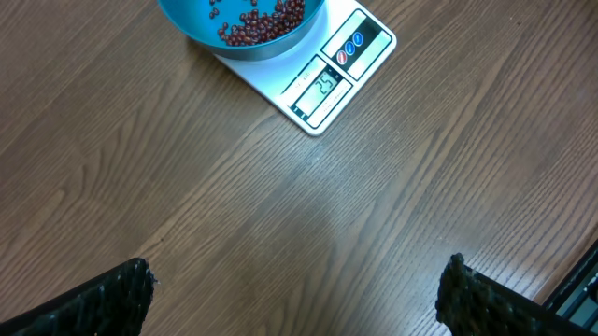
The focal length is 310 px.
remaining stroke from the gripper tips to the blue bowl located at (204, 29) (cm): 28
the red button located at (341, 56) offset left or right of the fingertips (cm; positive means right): 5
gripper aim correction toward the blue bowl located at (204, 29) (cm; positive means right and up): (-10, 6)
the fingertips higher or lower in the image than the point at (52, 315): higher
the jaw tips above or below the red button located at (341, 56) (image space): below
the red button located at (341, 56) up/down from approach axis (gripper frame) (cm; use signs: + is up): 4
